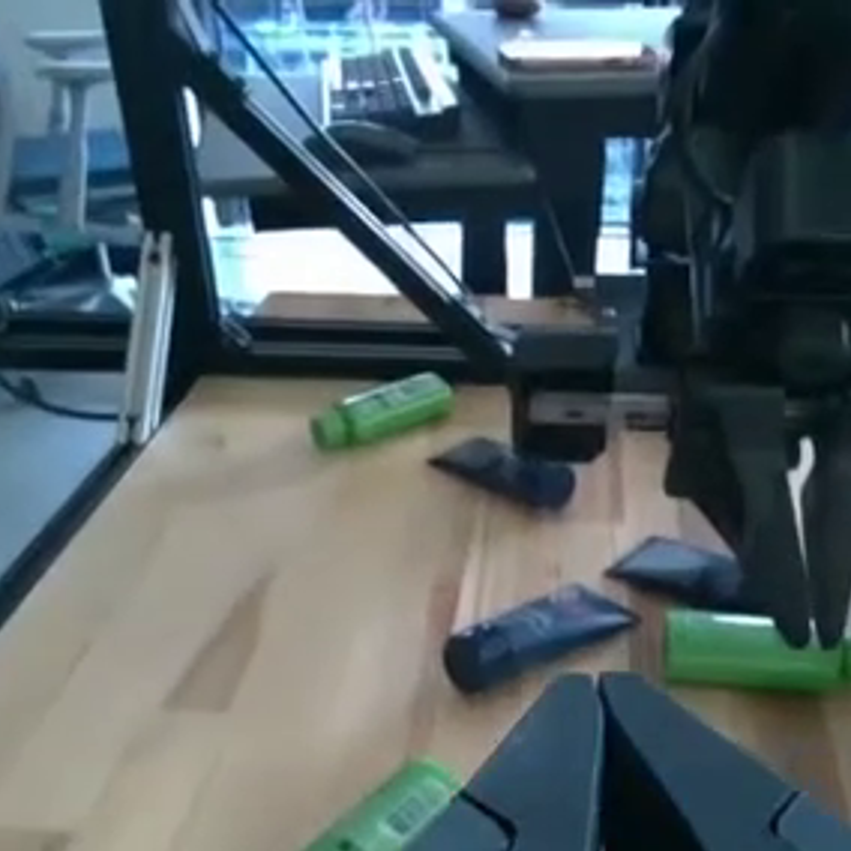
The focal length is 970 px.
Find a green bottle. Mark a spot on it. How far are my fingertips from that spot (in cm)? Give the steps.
Where the fingertips would meet: at (610, 702), depth ≈ 10.9 cm
Green bottle: at (409, 403), depth ≈ 65.1 cm
Ahead = object depth - fingertip depth = 65.1 - 10.9 = 54.2 cm
Right of the fingertips ≈ -8.2 cm
Down from the fingertips ≈ -10.8 cm
Straight-line distance = √(ahead² + right² + down²) = √(54.2² + (-8.2)² + (-10.8)²) = 55.9 cm
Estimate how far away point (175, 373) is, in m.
0.711
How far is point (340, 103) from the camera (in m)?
1.104
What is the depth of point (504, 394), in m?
0.709
